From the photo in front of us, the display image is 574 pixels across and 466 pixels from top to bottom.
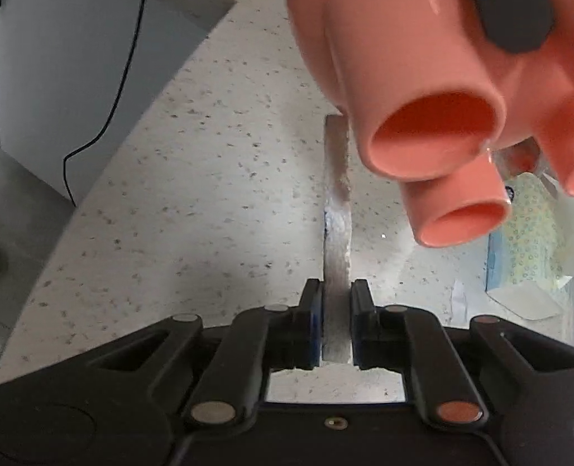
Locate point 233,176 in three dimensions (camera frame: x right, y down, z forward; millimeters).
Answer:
(-32, -33, 242)

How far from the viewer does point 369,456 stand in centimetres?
5.0

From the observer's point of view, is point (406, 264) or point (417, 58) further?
point (406, 264)

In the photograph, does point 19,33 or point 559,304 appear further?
point 19,33

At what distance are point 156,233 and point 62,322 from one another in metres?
0.07

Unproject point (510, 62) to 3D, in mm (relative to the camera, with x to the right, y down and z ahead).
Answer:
(61, -47, 95)

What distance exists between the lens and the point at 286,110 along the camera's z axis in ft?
0.91

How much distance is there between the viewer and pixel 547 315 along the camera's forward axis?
34.7cm

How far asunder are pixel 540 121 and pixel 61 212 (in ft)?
3.28

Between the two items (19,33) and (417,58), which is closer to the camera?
(417,58)

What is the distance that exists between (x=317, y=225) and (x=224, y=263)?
2.76 inches

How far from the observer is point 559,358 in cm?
6.5

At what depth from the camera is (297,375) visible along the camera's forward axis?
0.734 feet

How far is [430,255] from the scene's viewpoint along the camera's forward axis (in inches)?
12.27

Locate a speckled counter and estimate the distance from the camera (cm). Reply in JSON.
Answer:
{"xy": [201, 174], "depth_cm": 23.1}

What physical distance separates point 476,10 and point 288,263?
0.18 metres

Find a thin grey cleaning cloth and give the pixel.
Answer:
[336, 202]

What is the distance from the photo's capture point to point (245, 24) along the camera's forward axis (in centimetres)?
28.3

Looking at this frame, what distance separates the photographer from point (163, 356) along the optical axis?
2.93 inches
